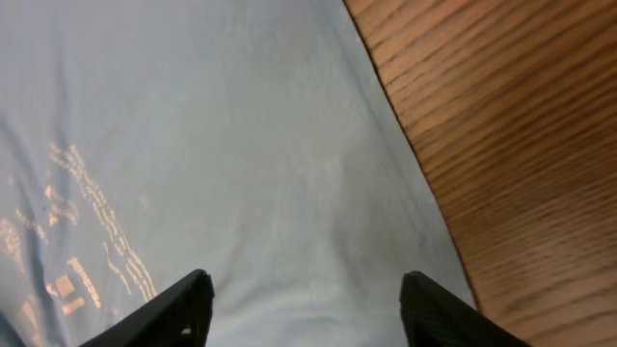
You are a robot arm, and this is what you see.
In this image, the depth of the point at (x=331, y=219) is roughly 7.3 inches.
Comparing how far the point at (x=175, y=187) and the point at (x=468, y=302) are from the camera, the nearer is the point at (x=468, y=302).
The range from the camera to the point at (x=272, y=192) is 7.8 inches.
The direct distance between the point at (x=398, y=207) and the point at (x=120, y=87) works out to 8.4 inches.
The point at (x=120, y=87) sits 9.0 inches from the camera.
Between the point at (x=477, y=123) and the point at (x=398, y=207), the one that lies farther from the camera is the point at (x=398, y=207).
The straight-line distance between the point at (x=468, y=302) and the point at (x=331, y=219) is 3.3 inches.
